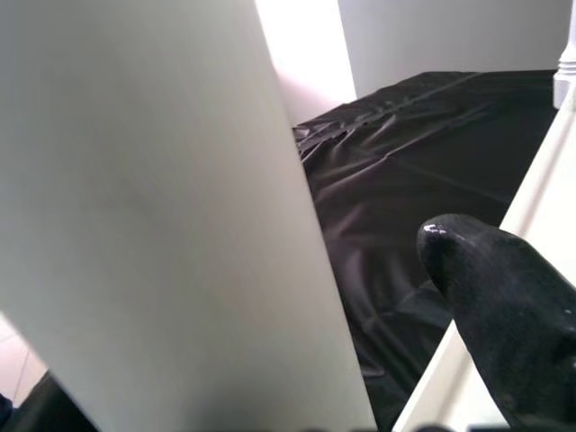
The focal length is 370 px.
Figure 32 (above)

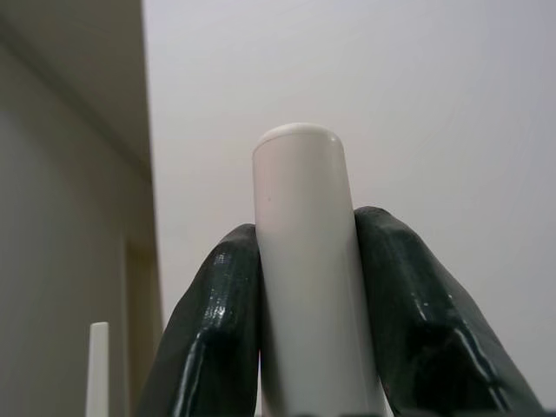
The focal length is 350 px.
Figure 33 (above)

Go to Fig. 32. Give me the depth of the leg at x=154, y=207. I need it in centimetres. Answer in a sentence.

The leg at x=154, y=207 sits about 5.2 cm away.

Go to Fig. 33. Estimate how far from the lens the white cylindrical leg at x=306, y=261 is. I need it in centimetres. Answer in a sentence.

The depth is 7.8 cm.

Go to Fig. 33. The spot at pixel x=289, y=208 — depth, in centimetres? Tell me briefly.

Approximately 8.2 cm.

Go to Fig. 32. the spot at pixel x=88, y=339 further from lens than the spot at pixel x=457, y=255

nope

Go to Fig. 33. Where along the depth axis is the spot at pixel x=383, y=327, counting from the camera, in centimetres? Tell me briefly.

Maybe 6.7 cm.

